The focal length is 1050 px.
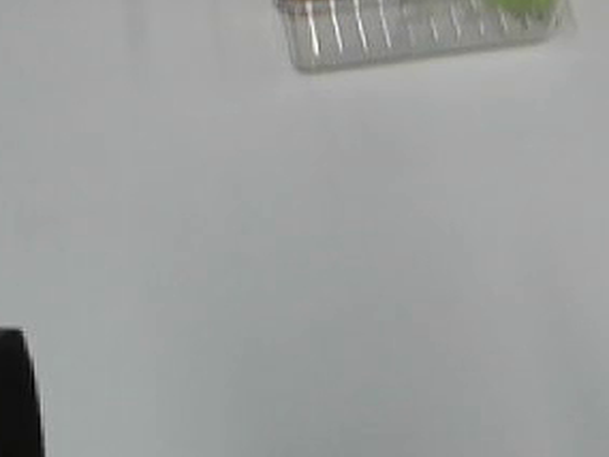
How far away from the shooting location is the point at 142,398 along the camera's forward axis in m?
0.393

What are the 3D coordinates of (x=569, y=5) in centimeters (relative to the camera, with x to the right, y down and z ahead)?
(12.4, -10.5, 48.0)

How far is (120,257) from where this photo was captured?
42.1 centimetres

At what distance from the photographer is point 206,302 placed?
411mm

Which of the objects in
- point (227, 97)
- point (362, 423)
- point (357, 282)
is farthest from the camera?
point (227, 97)

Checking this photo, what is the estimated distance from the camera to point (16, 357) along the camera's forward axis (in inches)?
4.74

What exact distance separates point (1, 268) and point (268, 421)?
0.119 m

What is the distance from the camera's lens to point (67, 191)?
43.7 cm

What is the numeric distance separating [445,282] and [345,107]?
3.67 inches

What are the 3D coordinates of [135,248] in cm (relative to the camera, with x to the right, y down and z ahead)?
(-6.4, 0.7, 42.3)

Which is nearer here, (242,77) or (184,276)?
(184,276)

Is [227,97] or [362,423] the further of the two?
[227,97]

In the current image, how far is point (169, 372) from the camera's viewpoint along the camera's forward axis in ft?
1.303

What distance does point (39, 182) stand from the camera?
43.9 cm

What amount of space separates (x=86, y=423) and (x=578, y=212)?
20.2 centimetres

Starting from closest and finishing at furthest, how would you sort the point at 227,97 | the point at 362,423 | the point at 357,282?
the point at 362,423
the point at 357,282
the point at 227,97

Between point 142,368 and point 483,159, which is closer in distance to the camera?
point 142,368

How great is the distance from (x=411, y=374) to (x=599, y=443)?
0.071m

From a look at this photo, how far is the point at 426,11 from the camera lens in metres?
0.444

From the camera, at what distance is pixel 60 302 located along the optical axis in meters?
0.413

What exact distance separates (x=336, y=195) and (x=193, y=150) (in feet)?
0.207

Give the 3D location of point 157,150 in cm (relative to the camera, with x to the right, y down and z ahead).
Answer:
(-6.0, -3.3, 44.5)

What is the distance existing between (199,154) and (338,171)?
0.189ft
